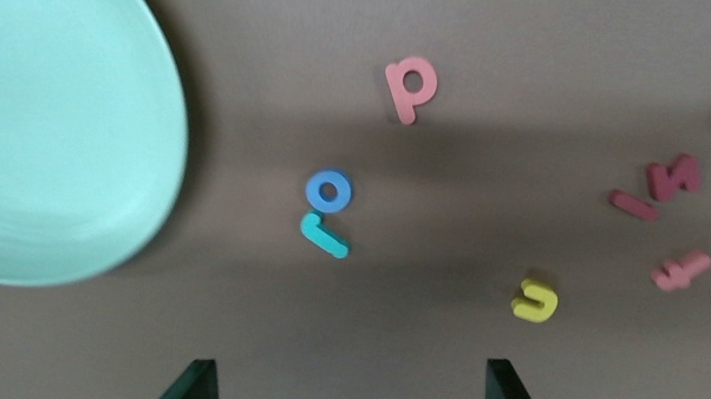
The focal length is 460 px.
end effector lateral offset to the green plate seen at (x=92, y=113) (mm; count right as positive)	-143
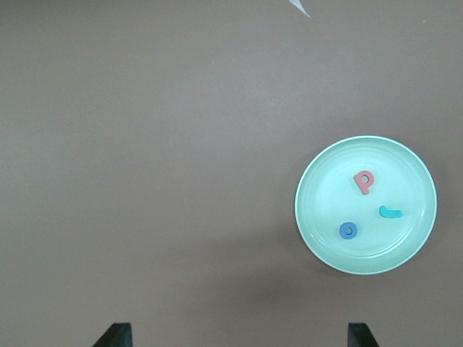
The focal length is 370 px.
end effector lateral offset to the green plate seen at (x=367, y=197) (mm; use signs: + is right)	+159
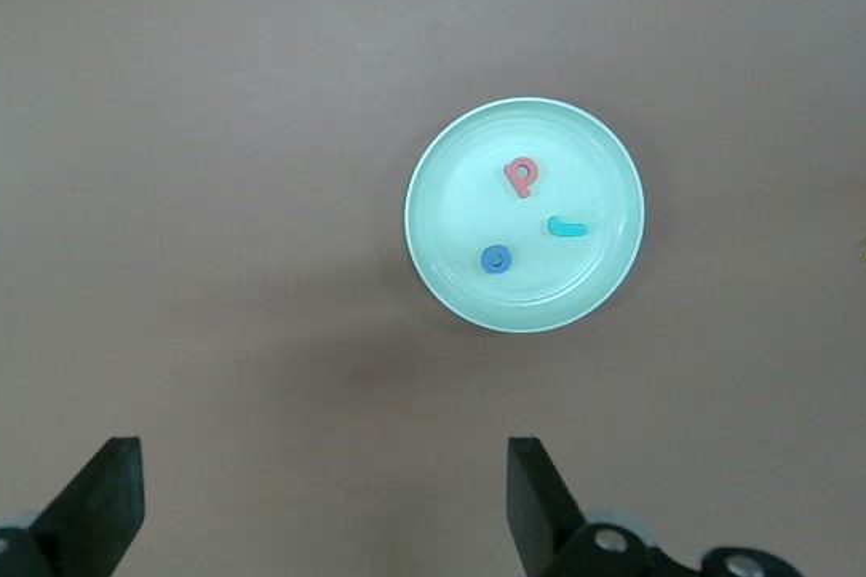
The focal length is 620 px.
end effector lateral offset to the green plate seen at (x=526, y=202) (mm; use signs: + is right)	+147
